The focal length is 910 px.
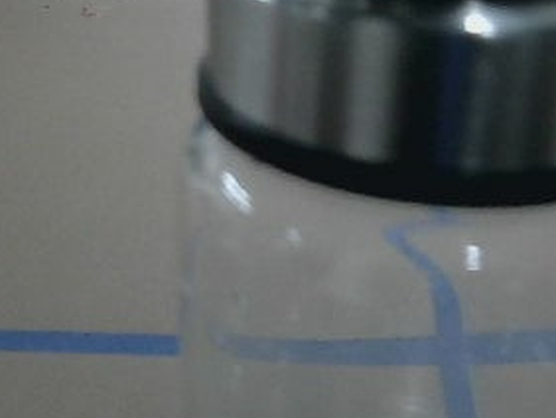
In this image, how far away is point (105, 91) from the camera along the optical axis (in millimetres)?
465

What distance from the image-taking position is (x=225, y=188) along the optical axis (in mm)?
213

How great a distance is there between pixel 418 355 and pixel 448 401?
0.066 ft

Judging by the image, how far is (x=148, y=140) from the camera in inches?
16.47

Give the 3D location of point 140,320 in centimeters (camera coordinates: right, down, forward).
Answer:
(-4.5, 3.7, 30.7)

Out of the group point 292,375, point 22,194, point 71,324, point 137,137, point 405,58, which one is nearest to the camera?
point 405,58

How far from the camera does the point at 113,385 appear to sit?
0.921 feet

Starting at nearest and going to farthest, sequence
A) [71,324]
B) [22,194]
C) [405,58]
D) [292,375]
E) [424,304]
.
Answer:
[405,58] < [424,304] < [292,375] < [71,324] < [22,194]

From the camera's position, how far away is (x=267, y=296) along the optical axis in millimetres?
214

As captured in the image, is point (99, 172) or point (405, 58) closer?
point (405, 58)

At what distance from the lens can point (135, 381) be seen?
28.2 centimetres

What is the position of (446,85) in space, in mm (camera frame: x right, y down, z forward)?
(25, -18, 134)

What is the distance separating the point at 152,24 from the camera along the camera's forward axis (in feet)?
1.817

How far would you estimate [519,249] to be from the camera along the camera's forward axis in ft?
0.775

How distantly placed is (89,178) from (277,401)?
18.5 centimetres

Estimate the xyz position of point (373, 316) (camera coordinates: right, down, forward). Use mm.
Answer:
(21, 24, 205)

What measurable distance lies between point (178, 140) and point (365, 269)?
0.236 meters

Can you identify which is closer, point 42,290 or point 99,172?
point 42,290

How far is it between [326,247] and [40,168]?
0.752ft

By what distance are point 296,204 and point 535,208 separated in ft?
0.172

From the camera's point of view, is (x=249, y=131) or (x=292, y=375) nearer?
(x=249, y=131)

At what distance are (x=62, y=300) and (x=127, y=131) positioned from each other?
0.131 meters

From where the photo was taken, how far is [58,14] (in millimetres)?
563
